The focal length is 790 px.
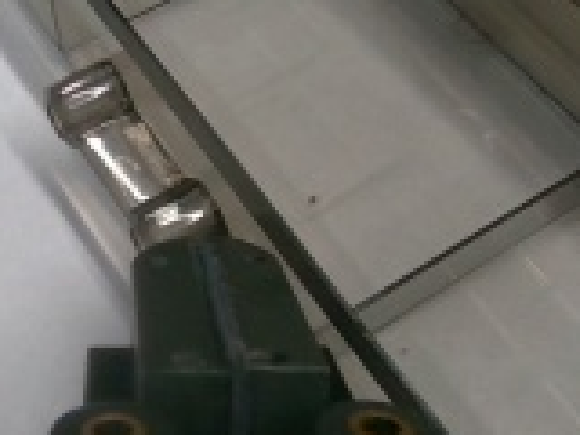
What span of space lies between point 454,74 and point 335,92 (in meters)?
0.022

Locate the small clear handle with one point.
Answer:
(128,154)

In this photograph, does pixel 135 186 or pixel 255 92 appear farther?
pixel 255 92

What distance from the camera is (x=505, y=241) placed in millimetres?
133

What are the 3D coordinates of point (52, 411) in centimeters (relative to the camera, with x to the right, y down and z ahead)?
(-3.4, 2.8, 10.8)

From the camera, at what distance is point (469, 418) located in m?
0.118

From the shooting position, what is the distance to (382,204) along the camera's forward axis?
134mm

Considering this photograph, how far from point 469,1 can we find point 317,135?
4.3cm

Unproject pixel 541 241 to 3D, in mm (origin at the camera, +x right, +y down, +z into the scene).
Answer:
(38, 4, 135)

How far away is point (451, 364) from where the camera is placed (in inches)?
4.79

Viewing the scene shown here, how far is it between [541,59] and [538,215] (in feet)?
0.110

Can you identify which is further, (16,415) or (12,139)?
(12,139)

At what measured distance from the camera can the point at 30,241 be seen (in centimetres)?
12.1

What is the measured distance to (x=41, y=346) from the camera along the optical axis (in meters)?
0.113

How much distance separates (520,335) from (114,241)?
0.207 feet

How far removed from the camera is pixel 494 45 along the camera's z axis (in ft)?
0.506

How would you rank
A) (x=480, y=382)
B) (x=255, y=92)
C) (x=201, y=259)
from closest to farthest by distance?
(x=201, y=259) → (x=480, y=382) → (x=255, y=92)

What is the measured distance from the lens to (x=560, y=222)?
0.450 feet
